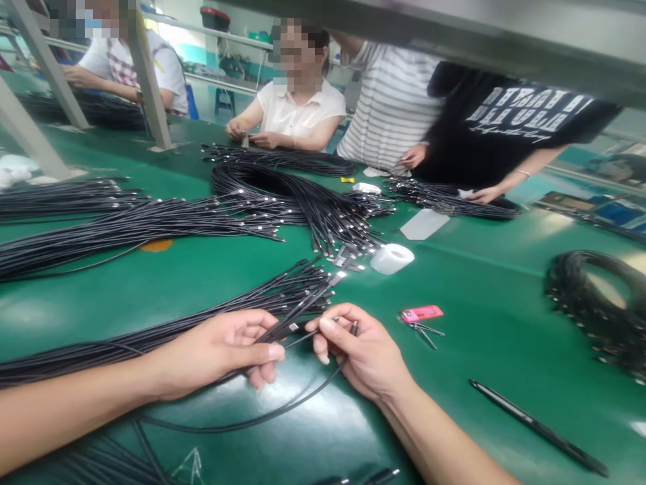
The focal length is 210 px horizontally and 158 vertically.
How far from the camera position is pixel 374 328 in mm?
269

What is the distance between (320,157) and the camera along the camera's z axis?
0.927m

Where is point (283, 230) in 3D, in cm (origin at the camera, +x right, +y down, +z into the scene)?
(-8.9, -3.6, 46.5)

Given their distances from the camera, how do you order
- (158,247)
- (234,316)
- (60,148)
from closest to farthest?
(234,316)
(158,247)
(60,148)

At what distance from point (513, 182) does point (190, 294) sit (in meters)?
1.125

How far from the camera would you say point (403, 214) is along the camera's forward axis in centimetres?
74.4

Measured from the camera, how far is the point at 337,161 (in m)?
0.898

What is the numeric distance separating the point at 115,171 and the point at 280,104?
0.803m

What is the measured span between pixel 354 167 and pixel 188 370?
972 millimetres

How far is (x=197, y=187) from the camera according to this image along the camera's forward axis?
51.4cm

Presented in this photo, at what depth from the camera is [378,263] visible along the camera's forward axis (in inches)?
17.92

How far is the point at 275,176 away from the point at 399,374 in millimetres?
565

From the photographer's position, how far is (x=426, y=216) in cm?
56.1

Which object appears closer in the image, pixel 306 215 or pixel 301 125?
pixel 306 215

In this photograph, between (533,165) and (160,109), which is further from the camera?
(533,165)

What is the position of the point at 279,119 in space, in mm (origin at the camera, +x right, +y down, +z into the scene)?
(-205, -745, 962)

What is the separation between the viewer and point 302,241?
45.4 cm

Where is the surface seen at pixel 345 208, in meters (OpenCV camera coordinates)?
(0.051, -0.111, 0.537)

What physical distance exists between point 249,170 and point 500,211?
2.997ft

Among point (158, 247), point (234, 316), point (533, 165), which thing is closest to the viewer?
point (234, 316)

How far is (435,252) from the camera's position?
638mm

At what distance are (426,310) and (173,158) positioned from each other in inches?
31.96
